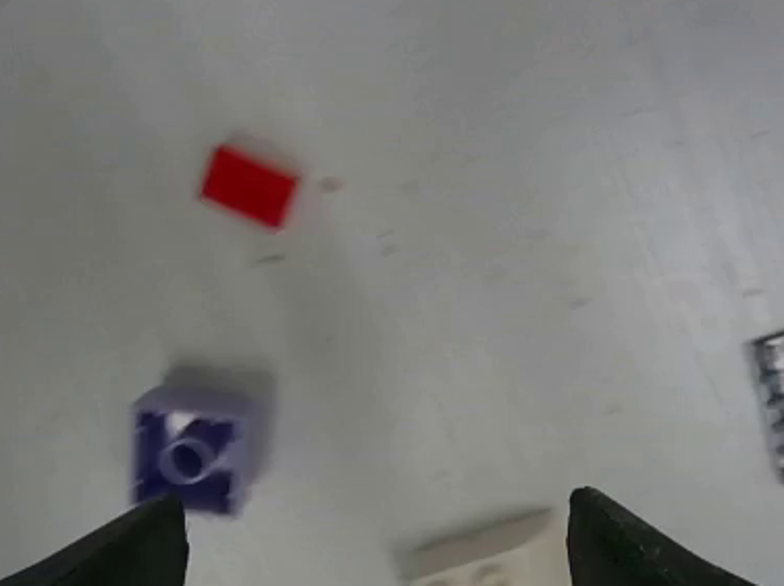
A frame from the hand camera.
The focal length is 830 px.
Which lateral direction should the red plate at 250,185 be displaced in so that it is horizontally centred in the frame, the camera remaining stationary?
right

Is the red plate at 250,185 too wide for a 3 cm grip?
no

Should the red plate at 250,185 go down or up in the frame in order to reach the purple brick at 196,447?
down

